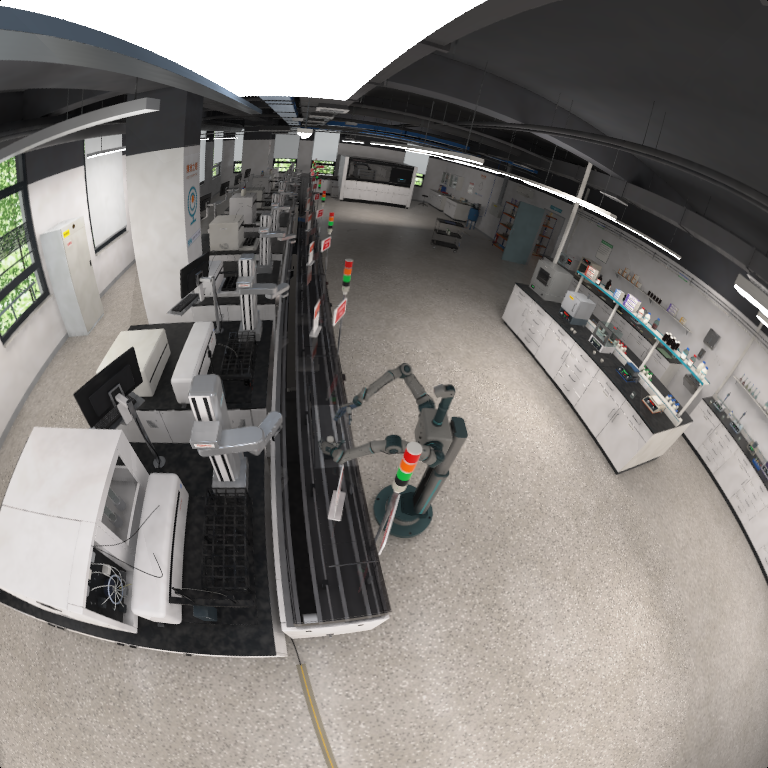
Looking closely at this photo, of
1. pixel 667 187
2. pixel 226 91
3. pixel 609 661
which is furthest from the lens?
pixel 667 187

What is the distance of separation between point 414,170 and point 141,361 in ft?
45.353

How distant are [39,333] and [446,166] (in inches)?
709.46

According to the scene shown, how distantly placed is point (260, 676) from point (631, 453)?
444.2 cm

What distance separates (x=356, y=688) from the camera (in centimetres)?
157.3

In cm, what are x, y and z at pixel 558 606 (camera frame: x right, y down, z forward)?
(157.5, 200.8, 217.3)

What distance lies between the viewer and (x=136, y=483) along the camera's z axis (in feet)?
5.383

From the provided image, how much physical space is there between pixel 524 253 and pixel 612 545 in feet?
31.007

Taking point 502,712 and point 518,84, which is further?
point 518,84

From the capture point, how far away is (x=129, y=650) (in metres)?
1.296

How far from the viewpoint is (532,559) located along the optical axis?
2538 mm

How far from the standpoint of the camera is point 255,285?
2.596m

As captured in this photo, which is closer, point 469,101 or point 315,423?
point 315,423

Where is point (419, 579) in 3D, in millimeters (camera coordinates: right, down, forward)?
(288, 1585, 2314)

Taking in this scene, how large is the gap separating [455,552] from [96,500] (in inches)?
103.88

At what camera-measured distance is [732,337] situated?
3.621 m

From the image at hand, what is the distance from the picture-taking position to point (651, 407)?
317.3 centimetres

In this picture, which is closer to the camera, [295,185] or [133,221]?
[133,221]

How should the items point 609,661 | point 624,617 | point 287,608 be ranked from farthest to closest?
point 624,617 → point 609,661 → point 287,608

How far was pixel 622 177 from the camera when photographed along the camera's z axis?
3.392 meters

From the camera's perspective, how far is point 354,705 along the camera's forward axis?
57.74 inches

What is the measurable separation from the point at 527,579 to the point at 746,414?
5677mm

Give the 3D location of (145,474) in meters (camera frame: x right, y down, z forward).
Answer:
(-1.481, 0.562, 1.599)
